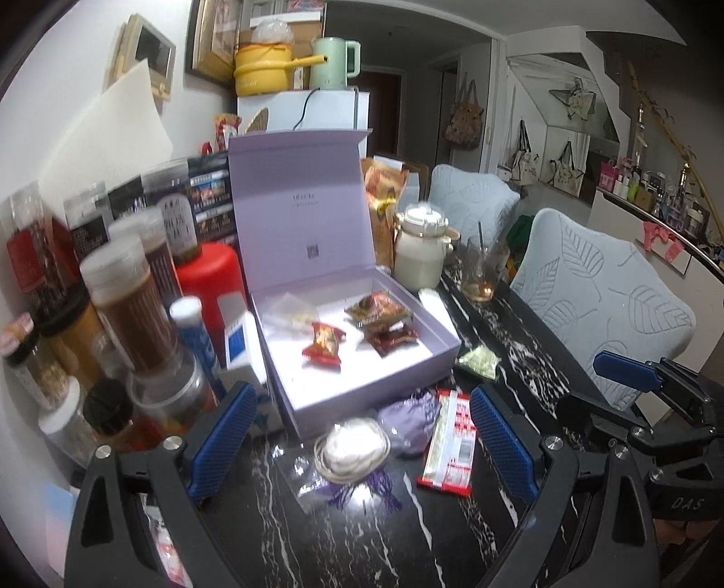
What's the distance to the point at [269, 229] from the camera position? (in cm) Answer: 39.3cm
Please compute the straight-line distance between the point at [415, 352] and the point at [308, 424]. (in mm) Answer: 193mm
